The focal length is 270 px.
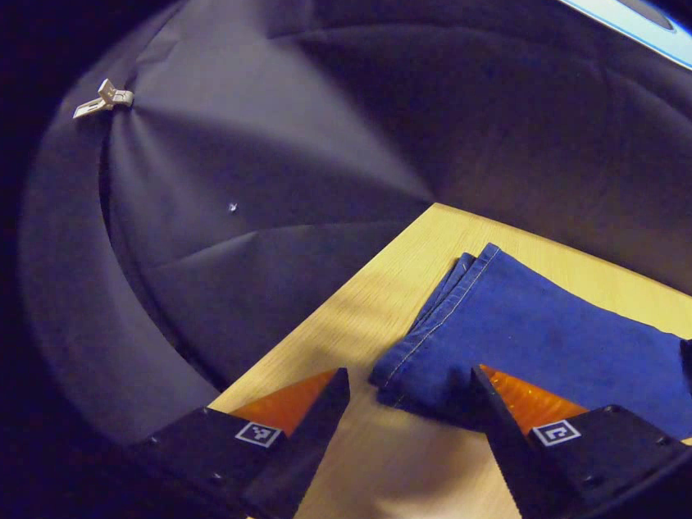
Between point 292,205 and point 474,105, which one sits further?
point 292,205

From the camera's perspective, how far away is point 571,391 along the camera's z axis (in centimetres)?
12.5

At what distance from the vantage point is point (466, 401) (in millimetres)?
137

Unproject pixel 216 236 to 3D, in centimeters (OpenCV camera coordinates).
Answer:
(-23.2, -4.3, 42.5)

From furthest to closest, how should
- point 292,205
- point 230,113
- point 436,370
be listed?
point 292,205 → point 230,113 → point 436,370

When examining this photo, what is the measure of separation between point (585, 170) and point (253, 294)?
0.50 metres

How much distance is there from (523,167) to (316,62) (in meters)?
0.32

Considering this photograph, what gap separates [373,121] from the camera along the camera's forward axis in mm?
310

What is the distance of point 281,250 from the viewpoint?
43.2cm

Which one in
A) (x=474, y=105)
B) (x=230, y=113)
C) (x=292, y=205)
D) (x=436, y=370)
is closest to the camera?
(x=436, y=370)

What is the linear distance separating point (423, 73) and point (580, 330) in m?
0.36

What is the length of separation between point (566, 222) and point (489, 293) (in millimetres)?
198

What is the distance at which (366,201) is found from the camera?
15.97 inches

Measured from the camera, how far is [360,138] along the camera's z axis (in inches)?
13.07

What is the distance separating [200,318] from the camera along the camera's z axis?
38.6 centimetres

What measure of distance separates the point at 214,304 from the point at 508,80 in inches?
20.73

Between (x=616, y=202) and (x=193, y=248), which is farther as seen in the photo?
(x=193, y=248)

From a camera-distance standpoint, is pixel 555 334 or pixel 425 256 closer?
pixel 555 334

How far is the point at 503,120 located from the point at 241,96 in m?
0.35

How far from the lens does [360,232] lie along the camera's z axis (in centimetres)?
43.0

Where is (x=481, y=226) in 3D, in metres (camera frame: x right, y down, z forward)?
(0.191, -0.054, 0.334)

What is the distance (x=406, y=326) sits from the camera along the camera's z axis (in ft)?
0.68

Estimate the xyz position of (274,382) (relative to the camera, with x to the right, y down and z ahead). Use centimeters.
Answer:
(-5.8, 10.1, 17.1)
